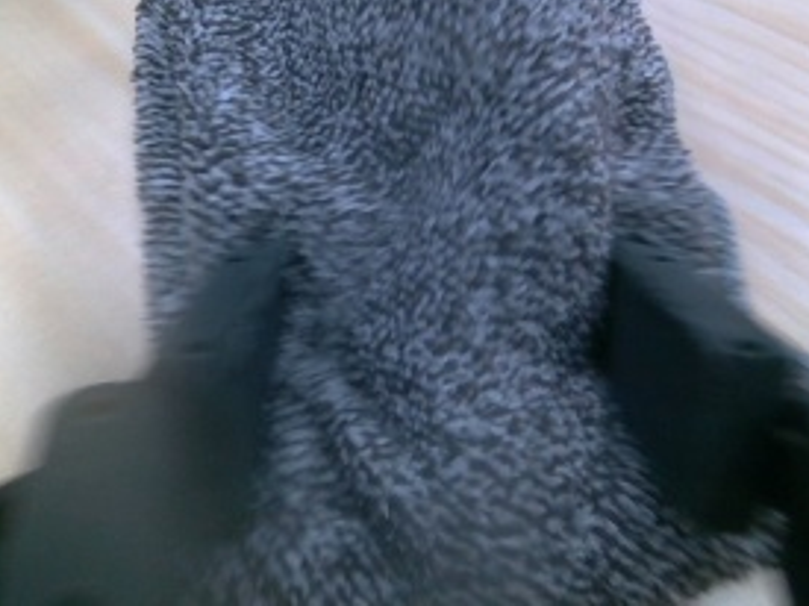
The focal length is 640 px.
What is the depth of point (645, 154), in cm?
11.3
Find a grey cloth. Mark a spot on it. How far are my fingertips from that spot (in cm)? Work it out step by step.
Where the fingertips would meet: at (435, 289), depth ≈ 11.2 cm
Grey cloth: at (404, 83), depth ≈ 10.6 cm
Forward = object depth − fingertip depth = 10.6 − 11.2 = -0.6 cm
Right of the fingertips ≈ -0.6 cm
Down from the fingertips ≈ -3.5 cm
Straight-line distance = √(forward² + right² + down²) = √((-0.6)² + (-0.6)² + (-3.5)²) = 3.6 cm
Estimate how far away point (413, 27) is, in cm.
10.6
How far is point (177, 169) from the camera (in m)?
0.113
